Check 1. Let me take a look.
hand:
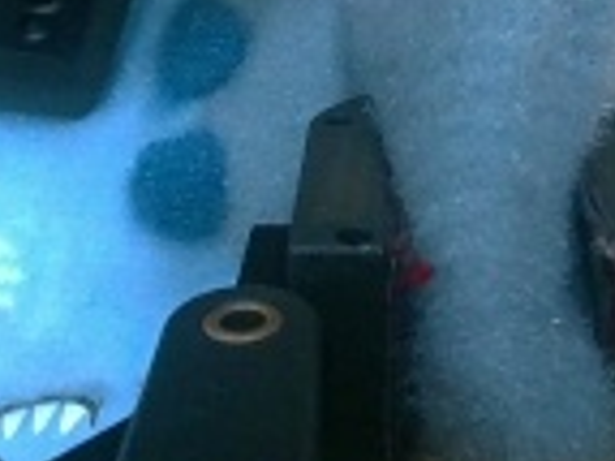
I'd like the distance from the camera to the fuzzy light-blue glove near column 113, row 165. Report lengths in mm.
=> 126mm
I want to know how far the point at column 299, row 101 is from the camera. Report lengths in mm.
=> 107mm
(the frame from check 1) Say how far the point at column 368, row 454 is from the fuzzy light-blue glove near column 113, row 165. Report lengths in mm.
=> 63mm
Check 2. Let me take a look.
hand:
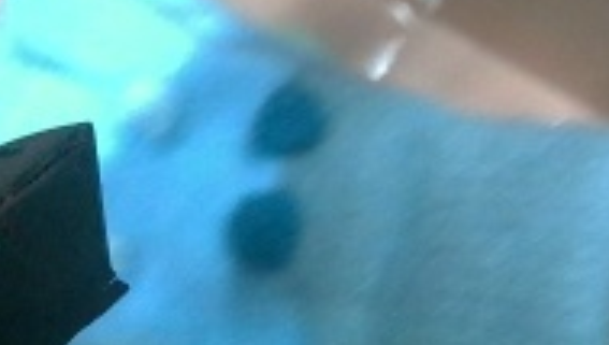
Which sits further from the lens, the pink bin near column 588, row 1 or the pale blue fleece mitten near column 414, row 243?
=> the pink bin
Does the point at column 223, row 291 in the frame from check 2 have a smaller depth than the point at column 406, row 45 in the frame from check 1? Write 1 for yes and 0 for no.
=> 0
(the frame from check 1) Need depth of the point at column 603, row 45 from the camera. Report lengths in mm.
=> 90mm
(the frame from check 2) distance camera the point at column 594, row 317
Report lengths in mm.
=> 98mm
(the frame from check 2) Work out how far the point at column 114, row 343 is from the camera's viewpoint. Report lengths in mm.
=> 126mm
